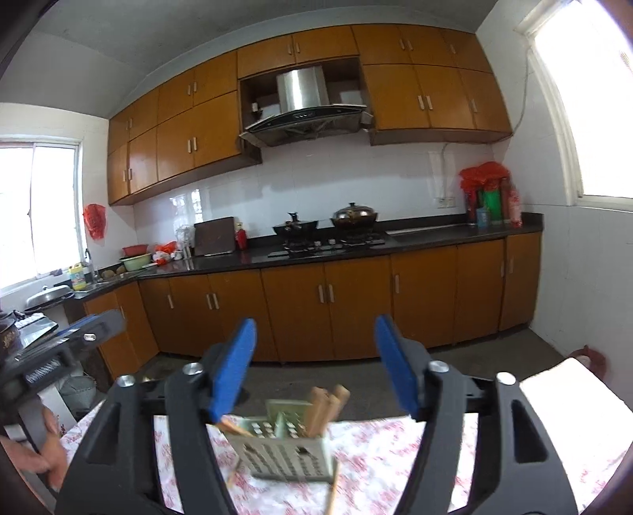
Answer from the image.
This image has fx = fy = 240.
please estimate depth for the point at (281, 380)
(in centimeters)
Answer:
approx. 145 centimetres
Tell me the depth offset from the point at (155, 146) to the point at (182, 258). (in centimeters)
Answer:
approx. 45 centimetres
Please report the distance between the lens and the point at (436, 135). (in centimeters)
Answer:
approx. 149 centimetres
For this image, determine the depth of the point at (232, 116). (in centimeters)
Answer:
approx. 149 centimetres
